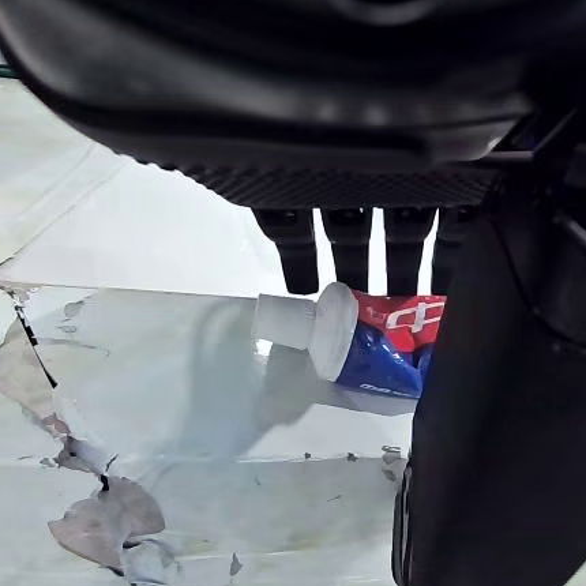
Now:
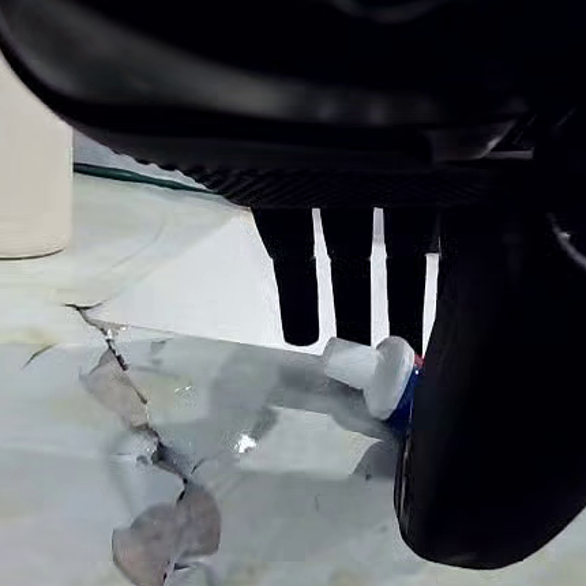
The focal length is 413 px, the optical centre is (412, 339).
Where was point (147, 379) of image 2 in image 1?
[59, 354]
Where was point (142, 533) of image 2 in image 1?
[78, 523]
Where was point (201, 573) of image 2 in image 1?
[154, 547]
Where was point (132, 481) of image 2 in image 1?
[47, 481]
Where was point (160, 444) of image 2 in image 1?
[69, 439]
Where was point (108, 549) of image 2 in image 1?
[50, 537]
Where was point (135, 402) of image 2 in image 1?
[43, 387]
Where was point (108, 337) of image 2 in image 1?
[16, 303]
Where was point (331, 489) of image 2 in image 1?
[270, 469]
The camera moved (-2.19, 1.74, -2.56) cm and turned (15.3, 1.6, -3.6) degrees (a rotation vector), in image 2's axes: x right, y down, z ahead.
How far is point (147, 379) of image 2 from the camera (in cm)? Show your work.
In image 1: (59, 354)
Lens distortion: small
Corrected for the turn = (59, 354) rotated by (-15.3, -1.6, 3.6) degrees = (20, 445)
Parallax in x = 20 − 147 = -127 px
Pixels from centre = 20 − 412 = -392 px
Depth = (focal length × move right − pixels from centre × move ahead) / parallax = (413 × (-2.19) − (-392) × (-2.56)) / (-127) = (-904.47 − 1003.52) / (-127) = -1907.99 / (-127) = 15.0 cm
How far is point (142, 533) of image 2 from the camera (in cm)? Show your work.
In image 1: (78, 523)
Lens distortion: small
Corrected for the turn = (78, 523) rotated by (-15.3, -1.6, 3.6) degrees = (-20, 656)
Parallax in x = -20 − 142 = -162 px
Pixels from centre = -20 − 412 = -432 px
Depth = (focal length × move right − pixels from centre × move ahead) / parallax = (413 × (-2.19) − (-432) × (-2.56)) / (-162) = (-904.47 − 1105.92) / (-162) = -2010.39 / (-162) = 12.4 cm
